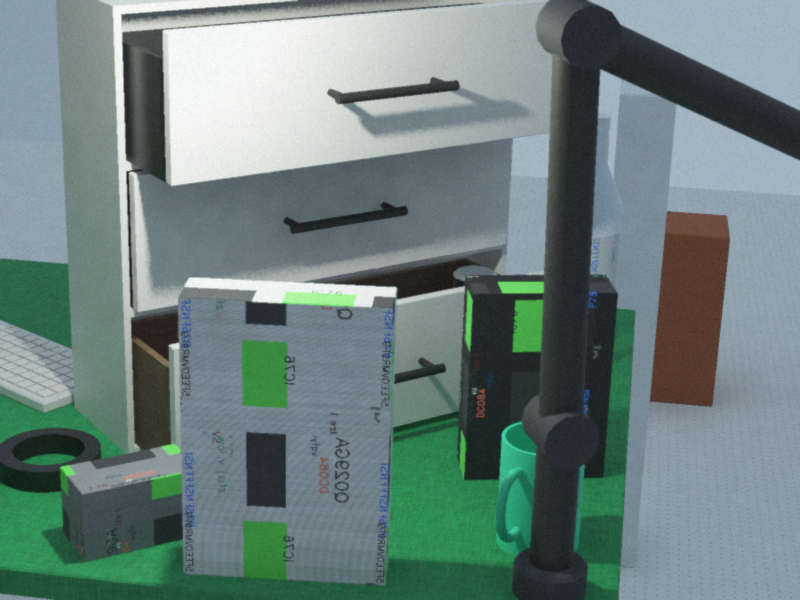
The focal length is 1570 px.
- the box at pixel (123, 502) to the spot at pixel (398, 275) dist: 0.5 m.
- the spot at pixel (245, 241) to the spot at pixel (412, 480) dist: 0.3 m.
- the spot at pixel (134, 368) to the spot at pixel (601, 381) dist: 0.5 m.
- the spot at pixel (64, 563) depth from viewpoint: 1.5 m.
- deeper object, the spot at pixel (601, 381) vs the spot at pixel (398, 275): The spot at pixel (398, 275).
